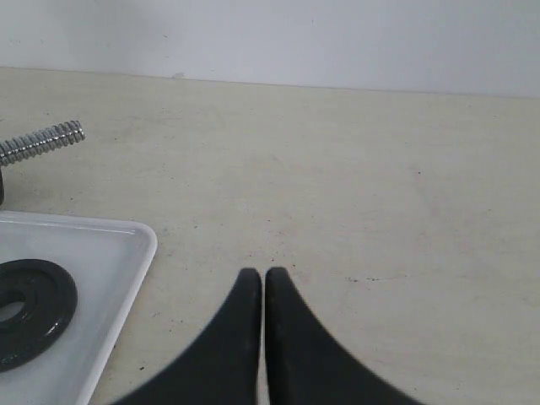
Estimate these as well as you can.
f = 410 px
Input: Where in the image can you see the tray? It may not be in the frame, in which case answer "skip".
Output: 118,279
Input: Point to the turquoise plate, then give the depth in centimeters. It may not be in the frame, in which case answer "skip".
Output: skip
